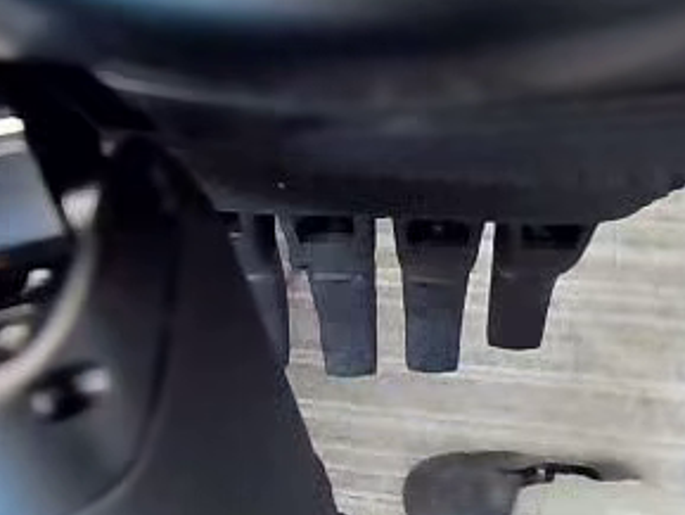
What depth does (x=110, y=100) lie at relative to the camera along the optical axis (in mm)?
64

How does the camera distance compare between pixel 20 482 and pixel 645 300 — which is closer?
pixel 20 482

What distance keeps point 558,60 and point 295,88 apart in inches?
0.88

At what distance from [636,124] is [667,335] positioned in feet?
1.89

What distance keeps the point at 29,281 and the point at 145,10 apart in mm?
23

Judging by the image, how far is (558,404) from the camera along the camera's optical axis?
23.82 inches

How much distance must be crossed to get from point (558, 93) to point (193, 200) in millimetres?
36

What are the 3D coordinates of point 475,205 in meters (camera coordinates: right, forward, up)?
(0.016, 0.083, 0.006)

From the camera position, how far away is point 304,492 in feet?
0.28

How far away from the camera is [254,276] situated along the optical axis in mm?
119

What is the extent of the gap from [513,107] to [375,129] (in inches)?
0.50

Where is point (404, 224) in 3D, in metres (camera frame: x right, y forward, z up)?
(0.011, 0.120, 0.005)

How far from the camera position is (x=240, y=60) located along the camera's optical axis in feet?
0.20

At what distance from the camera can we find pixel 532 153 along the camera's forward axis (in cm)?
7.0

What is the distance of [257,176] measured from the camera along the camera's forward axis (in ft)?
0.25

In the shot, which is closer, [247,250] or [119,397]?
[119,397]

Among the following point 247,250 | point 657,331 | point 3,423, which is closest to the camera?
point 3,423

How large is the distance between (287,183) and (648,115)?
0.04 m

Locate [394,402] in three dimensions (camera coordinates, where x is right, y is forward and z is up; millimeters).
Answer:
(50, 667, -137)

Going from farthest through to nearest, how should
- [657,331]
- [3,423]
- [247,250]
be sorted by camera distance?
[657,331] > [247,250] > [3,423]

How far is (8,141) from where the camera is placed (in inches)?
2.28

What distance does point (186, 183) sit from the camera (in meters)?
0.07

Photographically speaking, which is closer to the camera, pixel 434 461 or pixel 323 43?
pixel 323 43
